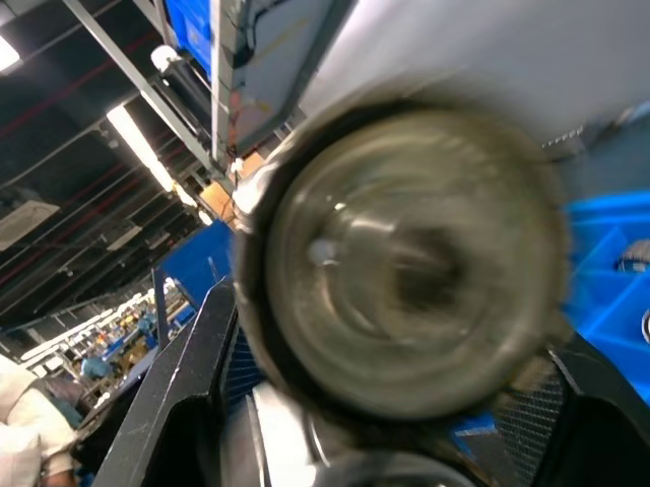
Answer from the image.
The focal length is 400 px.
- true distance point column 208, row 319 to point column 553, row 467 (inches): 2.5
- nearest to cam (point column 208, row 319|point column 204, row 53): point column 208, row 319
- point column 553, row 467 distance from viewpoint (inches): 2.6
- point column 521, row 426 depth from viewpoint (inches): 2.8
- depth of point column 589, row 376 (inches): 2.6
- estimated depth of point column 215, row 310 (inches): 3.0
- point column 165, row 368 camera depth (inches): 2.6
